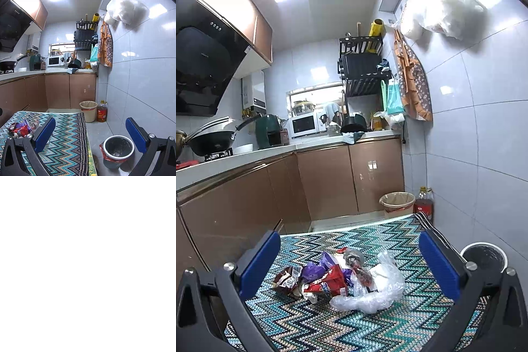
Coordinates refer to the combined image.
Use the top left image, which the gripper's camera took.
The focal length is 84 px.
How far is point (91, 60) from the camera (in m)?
1.14
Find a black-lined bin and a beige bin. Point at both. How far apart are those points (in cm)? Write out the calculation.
Black-lined bin: pixel (118, 147), depth ≈ 63.1 cm
Beige bin: pixel (89, 111), depth ≈ 119.3 cm
Gap across the image ≈ 37.6 cm
Depth gap = 119.3 − 63.1 = 56.2 cm
Distance = √(gap across the image² + depth gap²) = √(37.6² + 56.2²) = 67.6 cm
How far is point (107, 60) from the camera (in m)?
1.05
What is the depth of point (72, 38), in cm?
168.3
